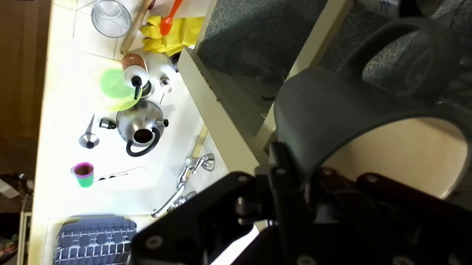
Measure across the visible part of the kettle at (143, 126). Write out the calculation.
Physical size ≈ 18.1 cm
Edge pixels: (122, 137), (163, 116)
Size in the image = √((163 − 122)² + (137 − 116)²) = 46 px
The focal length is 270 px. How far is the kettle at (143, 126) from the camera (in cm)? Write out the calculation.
Depth = focal length × physical size ÷ size in the image = 270 × 18.1 ÷ 46 = 106.2 cm
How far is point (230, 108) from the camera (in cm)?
36.6
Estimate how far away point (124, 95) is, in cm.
101.4
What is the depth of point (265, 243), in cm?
8.6
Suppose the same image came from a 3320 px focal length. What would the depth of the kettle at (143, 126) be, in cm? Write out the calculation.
Depth = focal length × physical size ÷ size in the image = 3320 × 18.1 ÷ 46 = 1306.3 cm
